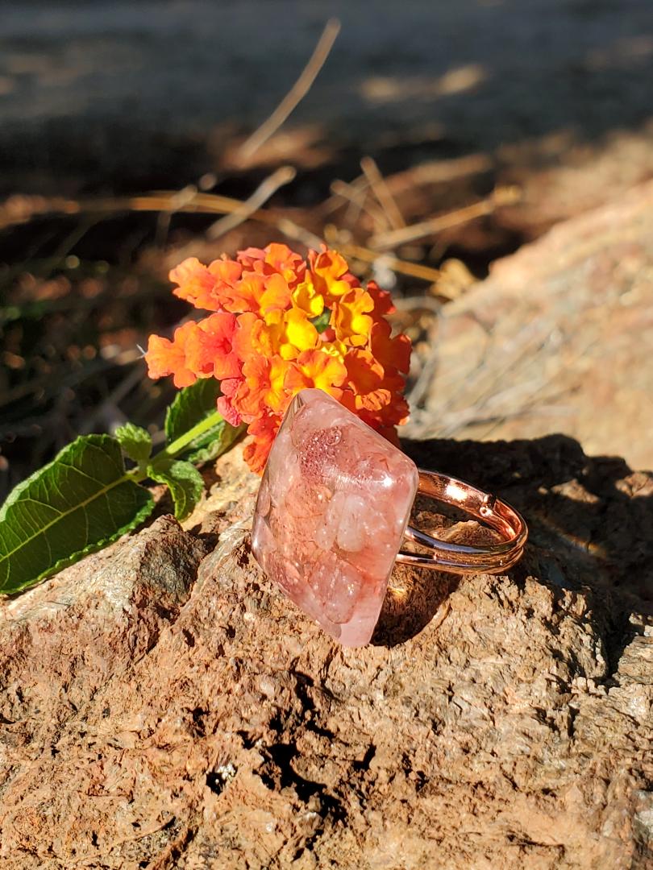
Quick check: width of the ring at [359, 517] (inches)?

around 0.8 inches

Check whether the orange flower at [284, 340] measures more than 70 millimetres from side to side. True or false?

false

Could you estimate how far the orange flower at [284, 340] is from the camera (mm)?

around 176 millimetres

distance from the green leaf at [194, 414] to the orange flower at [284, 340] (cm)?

around 3.0 centimetres

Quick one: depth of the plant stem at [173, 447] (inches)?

around 7.8 inches

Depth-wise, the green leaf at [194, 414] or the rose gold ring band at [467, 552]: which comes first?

the rose gold ring band

